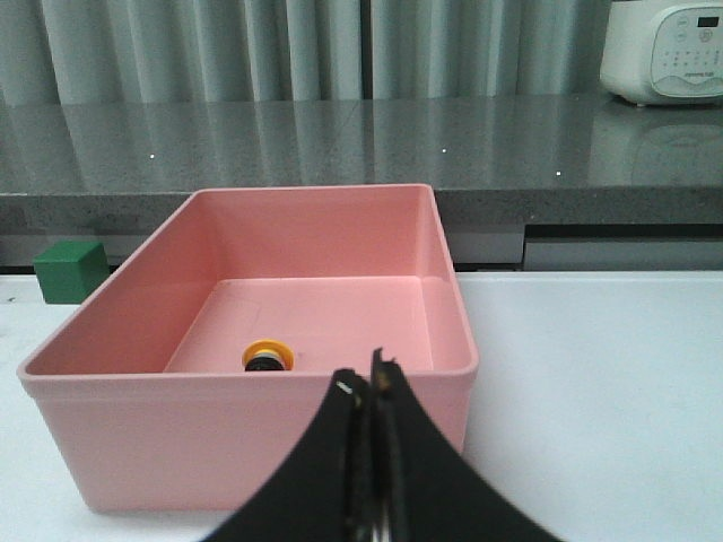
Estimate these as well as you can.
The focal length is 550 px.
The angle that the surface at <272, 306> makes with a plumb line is 89°.
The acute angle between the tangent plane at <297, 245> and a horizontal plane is 90°.
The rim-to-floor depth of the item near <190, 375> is 100 mm.
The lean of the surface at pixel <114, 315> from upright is 3°.
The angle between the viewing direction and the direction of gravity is 64°.
